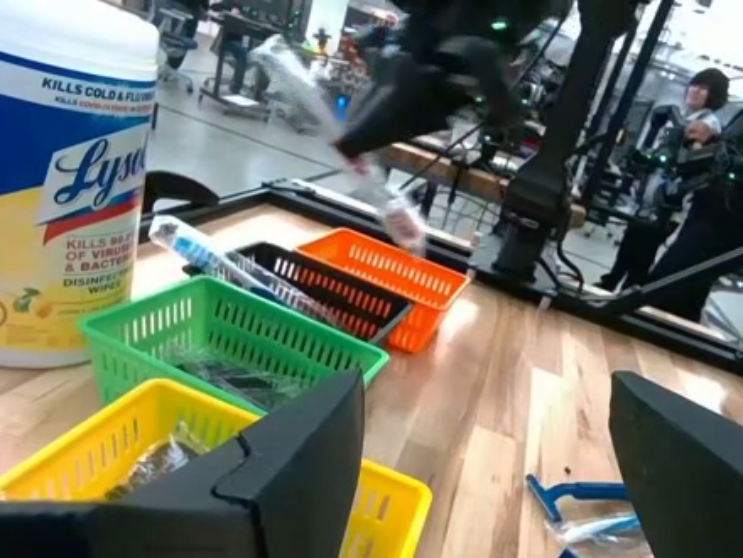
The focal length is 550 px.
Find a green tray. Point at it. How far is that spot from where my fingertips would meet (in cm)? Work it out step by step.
Where the fingertips would meet: at (493, 405), depth ≈ 11.0 cm
Green tray: at (205, 315), depth ≈ 40.5 cm
Forward = object depth - fingertip depth = 40.5 - 11.0 = 29.5 cm
Right of the fingertips ≈ -18.7 cm
Down from the fingertips ≈ -1.5 cm
Distance = √(forward² + right² + down²) = √(29.5² + (-18.7)² + (-1.5)²) = 35.0 cm
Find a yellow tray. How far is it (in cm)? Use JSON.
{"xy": [80, 465], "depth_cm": 23.6}
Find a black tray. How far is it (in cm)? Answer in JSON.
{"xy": [368, 310], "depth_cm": 49.8}
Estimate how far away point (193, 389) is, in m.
0.286
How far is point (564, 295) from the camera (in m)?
0.793
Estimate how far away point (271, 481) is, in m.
0.064
